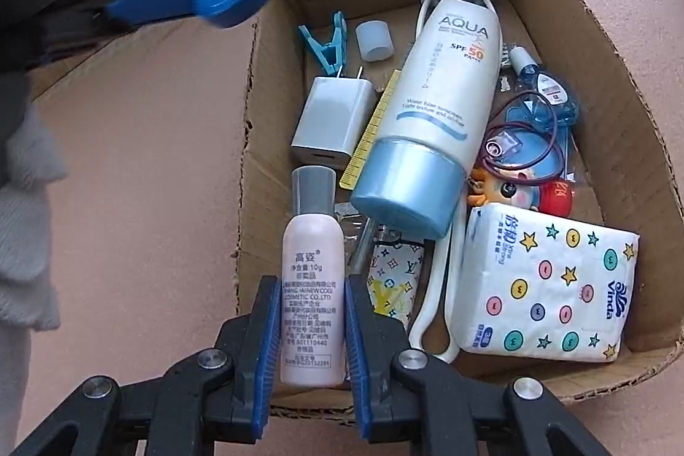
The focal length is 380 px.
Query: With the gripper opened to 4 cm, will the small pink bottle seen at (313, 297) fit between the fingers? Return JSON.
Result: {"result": true}
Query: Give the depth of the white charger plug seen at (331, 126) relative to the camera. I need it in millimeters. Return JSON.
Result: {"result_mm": 194}
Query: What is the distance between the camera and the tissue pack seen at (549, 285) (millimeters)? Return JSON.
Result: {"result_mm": 111}
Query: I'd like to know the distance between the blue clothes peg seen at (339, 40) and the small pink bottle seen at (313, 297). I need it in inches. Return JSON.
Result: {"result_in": 7.0}
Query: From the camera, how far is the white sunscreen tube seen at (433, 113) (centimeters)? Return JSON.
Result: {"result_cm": 15.0}
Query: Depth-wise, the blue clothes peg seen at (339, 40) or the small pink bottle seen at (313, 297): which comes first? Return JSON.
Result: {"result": "small pink bottle"}
